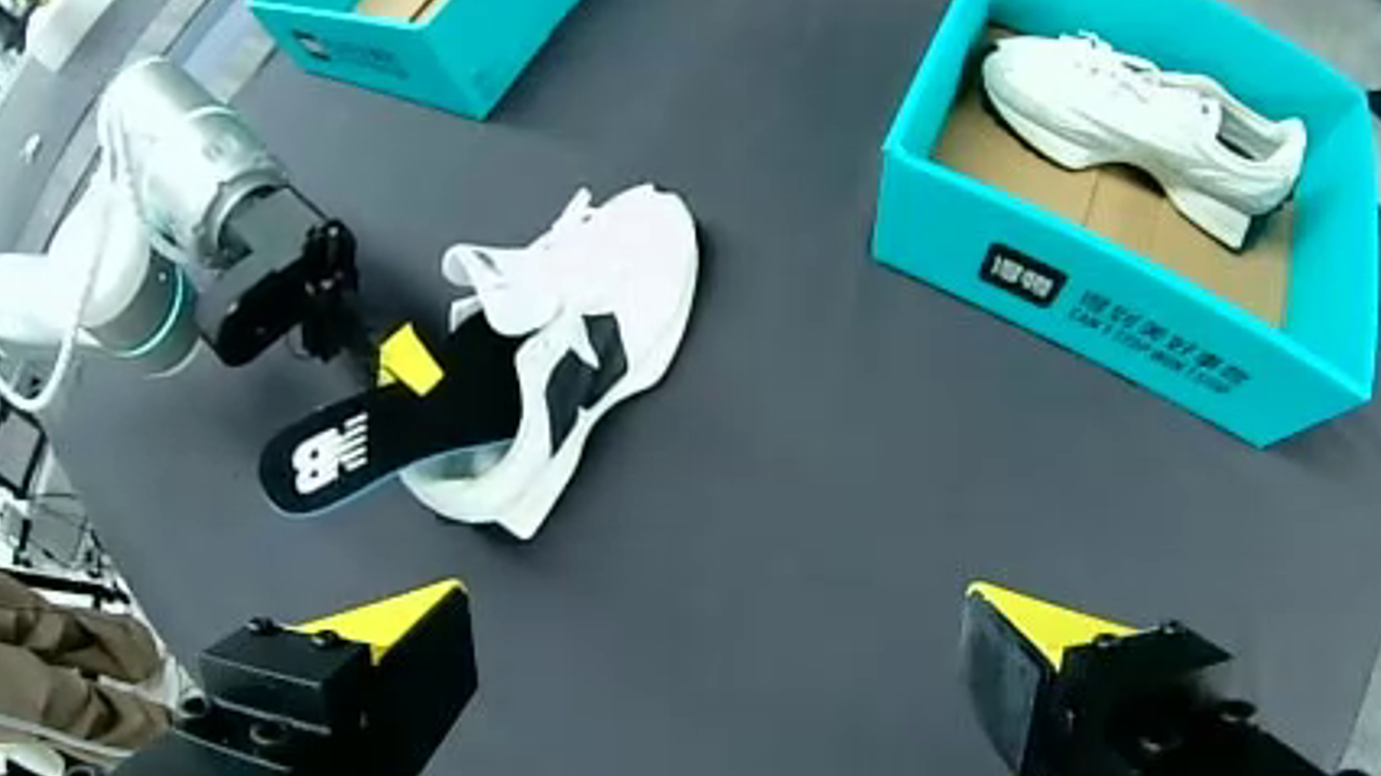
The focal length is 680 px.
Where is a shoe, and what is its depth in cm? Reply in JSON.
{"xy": [593, 303], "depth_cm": 45.9}
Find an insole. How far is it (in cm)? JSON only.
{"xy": [355, 443], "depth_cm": 36.1}
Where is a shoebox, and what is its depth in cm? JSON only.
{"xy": [1259, 336], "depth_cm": 32.1}
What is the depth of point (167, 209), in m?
0.359
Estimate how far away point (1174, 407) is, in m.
0.443
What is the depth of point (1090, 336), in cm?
43.7
